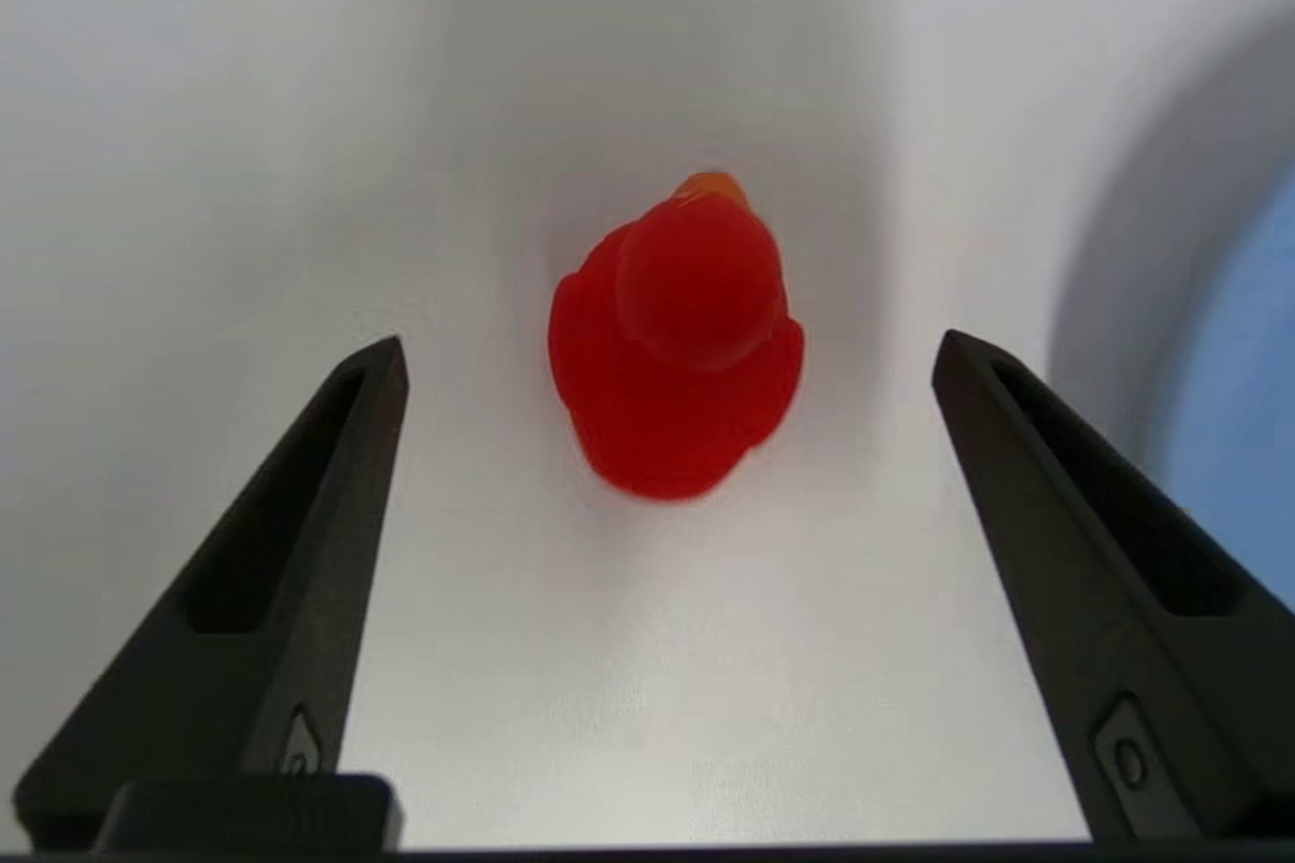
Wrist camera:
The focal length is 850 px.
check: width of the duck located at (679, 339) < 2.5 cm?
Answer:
Nope.
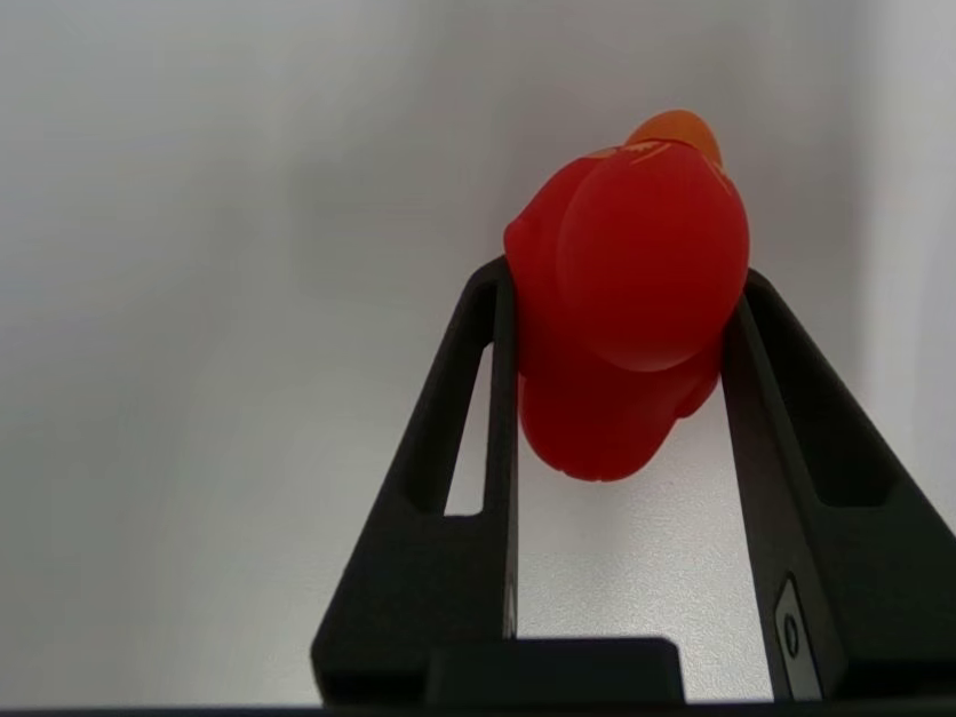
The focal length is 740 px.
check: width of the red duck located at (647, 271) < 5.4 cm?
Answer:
Yep.
